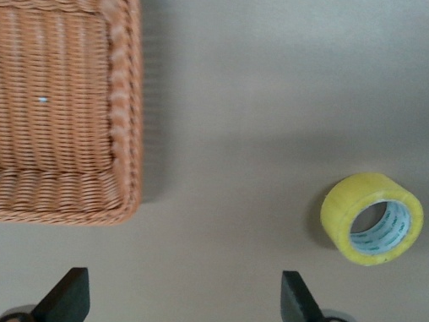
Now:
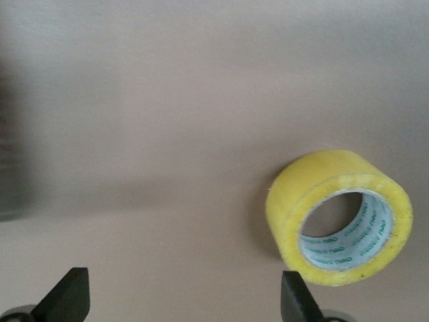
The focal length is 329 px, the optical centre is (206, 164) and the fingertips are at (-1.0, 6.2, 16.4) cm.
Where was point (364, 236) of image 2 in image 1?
[387, 233]
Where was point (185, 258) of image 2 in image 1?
[261, 243]
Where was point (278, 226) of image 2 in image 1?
[336, 221]
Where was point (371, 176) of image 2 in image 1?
[399, 191]
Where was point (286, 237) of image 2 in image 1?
[342, 229]
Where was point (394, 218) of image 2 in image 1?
[411, 221]
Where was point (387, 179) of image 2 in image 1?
[409, 194]
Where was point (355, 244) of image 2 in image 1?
[381, 238]
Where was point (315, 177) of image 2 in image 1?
[363, 190]
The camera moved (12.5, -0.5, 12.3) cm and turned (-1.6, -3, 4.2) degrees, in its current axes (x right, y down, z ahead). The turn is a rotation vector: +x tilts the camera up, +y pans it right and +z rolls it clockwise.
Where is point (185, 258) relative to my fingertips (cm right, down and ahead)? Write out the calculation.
Match in image 1: (261, 243)
Lens distortion: small
With the camera's turn undone = (261, 243) rotated by (1.6, 3, -4.2) degrees = (284, 229)
Parallax in x = 284 − 185 = 99 px
Pixels from centre = 284 − 206 = 78 px
Depth = (focal length × move right − pixels from centre × move ahead) / parallax = (329 × 12.5 − 78 × 12.3) / 99 = (4112.5 − 959.4) / 99 = 3153.1 / 99 = 31.8 cm
Right of the camera = (x − centre x) × depth / focal length = (185 − 206) × 31.8 / 329 = -2.0 cm
Down from the camera = (y − centre y) × depth / focal length = (258 − 164) × 31.8 / 329 = 9.1 cm
Offset = (right, down, depth) − fingertips = (-2.0, 9.1, 31.8) − (-1.0, 6.2, 16.4) = (-1.0, 2.9, 15.4) cm
Between the fingers? no
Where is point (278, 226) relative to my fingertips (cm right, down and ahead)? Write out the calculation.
Match in image 1: (336, 221)
Lens distortion: small
With the camera's turn undone = (336, 221) rotated by (1.6, 3, -4.2) degrees = (359, 202)
Parallax in x = 359 − 278 = 81 px
Pixels from centre = 359 − 206 = 153 px
Depth = (focal length × move right − pixels from centre × move ahead) / parallax = (329 × 12.5 − 153 × 12.3) / 81 = (4112.5 − 1881.9) / 81 = 2230.6 / 81 = 27.5 cm
Right of the camera = (x − centre x) × depth / focal length = (278 − 206) × 27.5 / 329 = 6.0 cm
Down from the camera = (y − centre y) × depth / focal length = (226 − 164) × 27.5 / 329 = 5.2 cm
Offset = (right, down, depth) − fingertips = (6.0, 5.2, 27.5) − (-1.0, 6.2, 16.4) = (7.0, -1.0, 11.1) cm
Between the fingers? no
